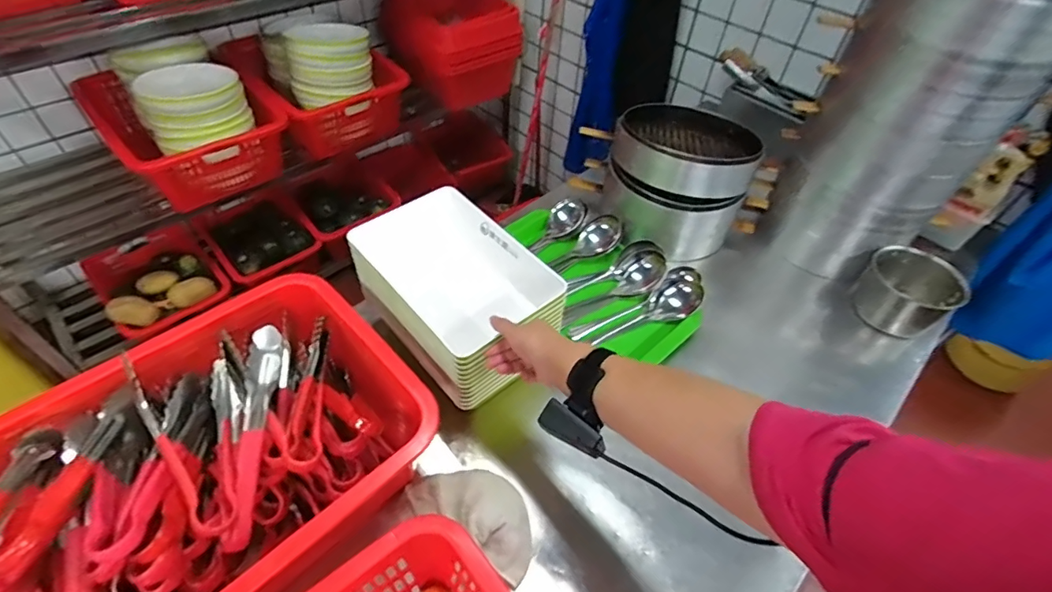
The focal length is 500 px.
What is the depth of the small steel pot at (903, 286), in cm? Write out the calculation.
Edge pixels: (851, 292), (970, 292)
Real size ≈ 22.4 cm
Apparent size = 970 − 851 = 119 px
Depth = focal length × real size / apparent size = 500 × 22.4 / 119 = 94.1 cm
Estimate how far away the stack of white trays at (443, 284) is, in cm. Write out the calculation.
Edge pixels: (371, 219), (510, 383)
Real size ≈ 33.0 cm
Apparent size = √((510 − 371)² + (383 − 219)²) = 215 px
Depth = focal length × real size / apparent size = 500 × 33.0 / 215 = 76.7 cm
